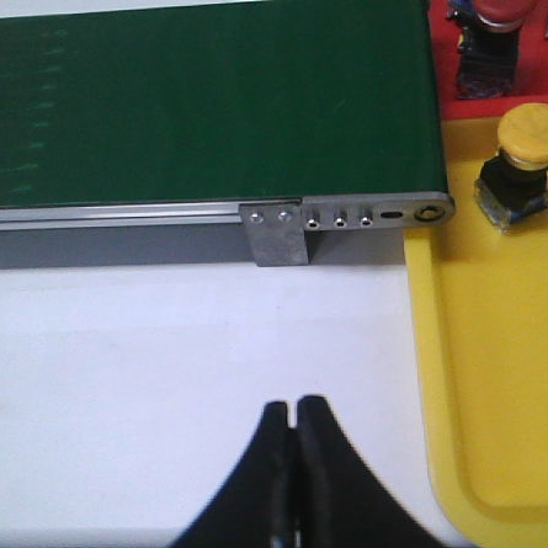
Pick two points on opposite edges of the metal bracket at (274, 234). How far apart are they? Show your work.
True size ≈ 3.3 cm
Endpoints: (248, 238), (303, 230)
Size in the image = √((303 − 248)² + (238 − 230)²) = 56 px
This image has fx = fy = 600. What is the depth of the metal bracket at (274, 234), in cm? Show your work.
Depth = focal length × true size ÷ size in the image = 600 × 3.3 ÷ 56 = 35.4 cm
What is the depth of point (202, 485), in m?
0.33
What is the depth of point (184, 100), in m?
0.36
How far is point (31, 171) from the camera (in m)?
0.35
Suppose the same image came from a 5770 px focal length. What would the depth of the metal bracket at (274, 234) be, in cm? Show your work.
Depth = focal length × true size ÷ size in the image = 5770 × 3.3 ÷ 56 = 340.0 cm
